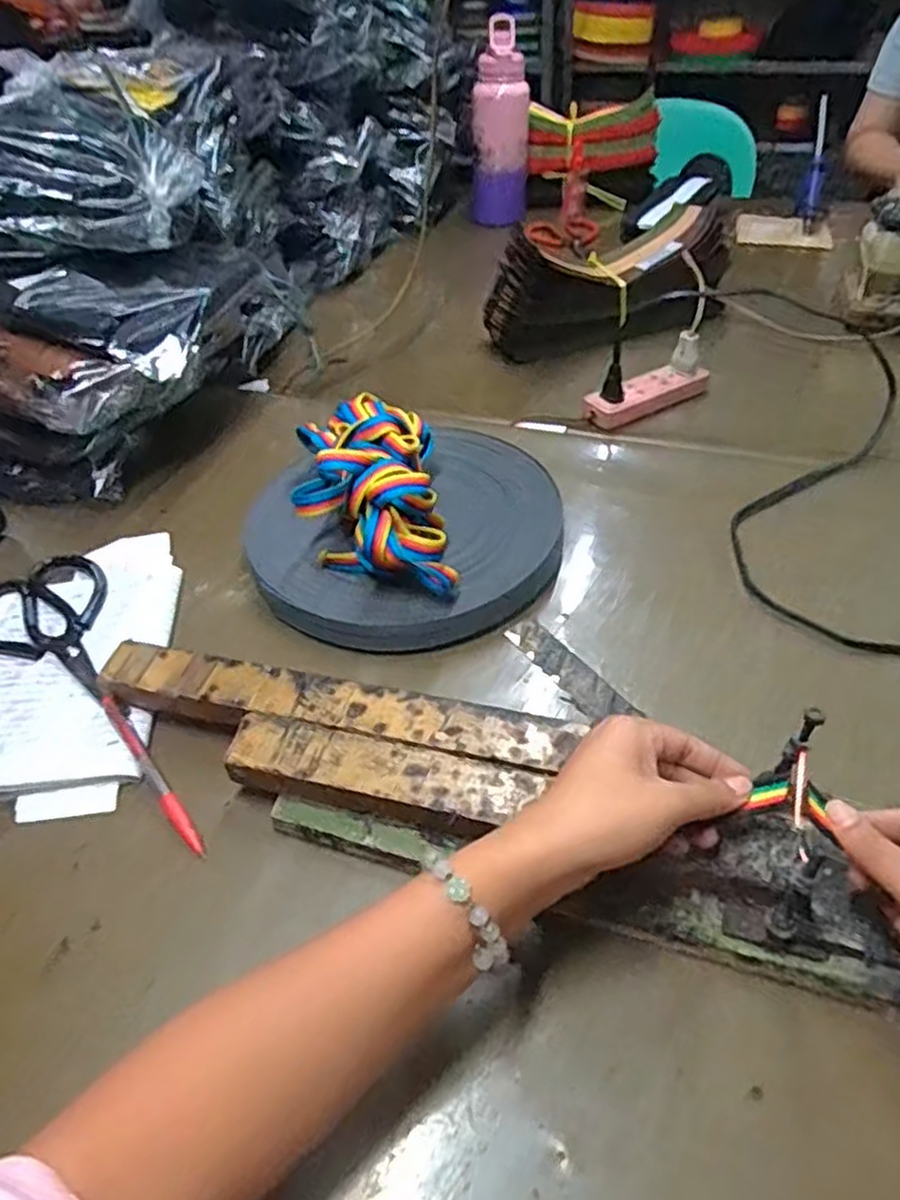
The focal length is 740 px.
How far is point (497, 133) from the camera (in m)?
1.15
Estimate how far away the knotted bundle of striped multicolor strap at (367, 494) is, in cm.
57.9
